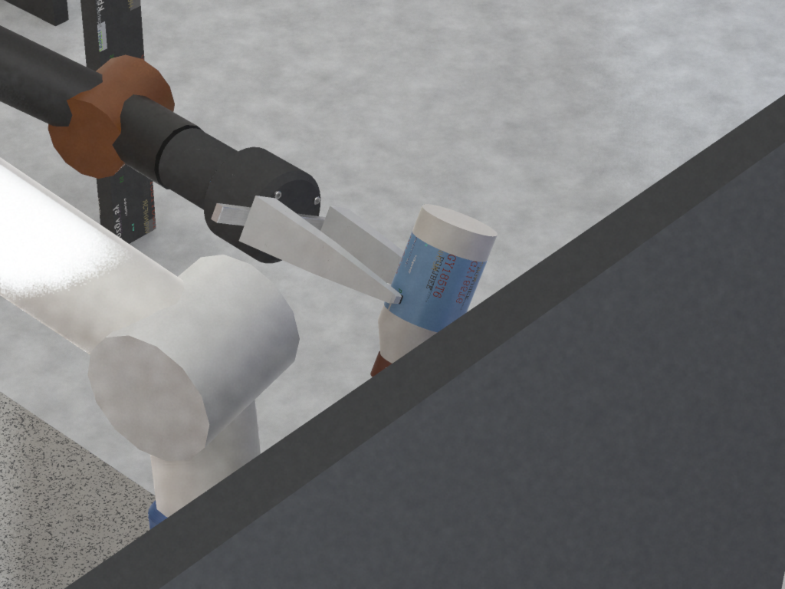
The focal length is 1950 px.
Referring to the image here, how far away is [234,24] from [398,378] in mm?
2997

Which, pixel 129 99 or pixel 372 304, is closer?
pixel 129 99

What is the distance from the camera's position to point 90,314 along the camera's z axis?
0.857m

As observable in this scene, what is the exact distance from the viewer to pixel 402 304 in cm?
105.2

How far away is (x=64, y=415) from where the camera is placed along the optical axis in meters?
2.675

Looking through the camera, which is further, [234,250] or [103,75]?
[234,250]

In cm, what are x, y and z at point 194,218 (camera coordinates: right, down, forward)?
(-31.1, -11.8, 306.4)

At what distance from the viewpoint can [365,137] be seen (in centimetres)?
326.5

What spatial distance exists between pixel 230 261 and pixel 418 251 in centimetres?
17.9

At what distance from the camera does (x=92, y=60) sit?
280.0 cm

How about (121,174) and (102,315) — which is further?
(121,174)

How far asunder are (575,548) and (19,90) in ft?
1.863

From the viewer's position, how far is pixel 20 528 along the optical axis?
1311 mm

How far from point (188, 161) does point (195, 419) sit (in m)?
0.340

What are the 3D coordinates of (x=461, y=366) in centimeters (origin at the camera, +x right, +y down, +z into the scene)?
(2.3, 2.4, 64.3)

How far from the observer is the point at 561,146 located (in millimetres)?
3253

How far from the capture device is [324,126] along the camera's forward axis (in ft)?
10.797
